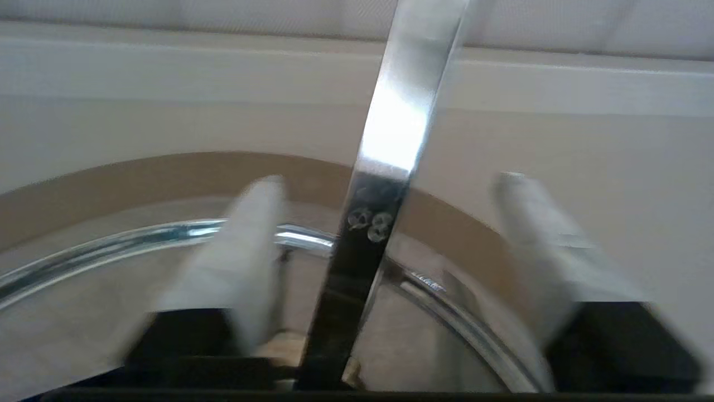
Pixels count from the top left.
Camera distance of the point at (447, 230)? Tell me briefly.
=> It's roughly 17.6 centimetres from the lens.
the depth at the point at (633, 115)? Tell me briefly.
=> Close to 25.8 centimetres.
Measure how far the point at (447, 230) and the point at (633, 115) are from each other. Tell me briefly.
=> That's roughly 19.2 centimetres.
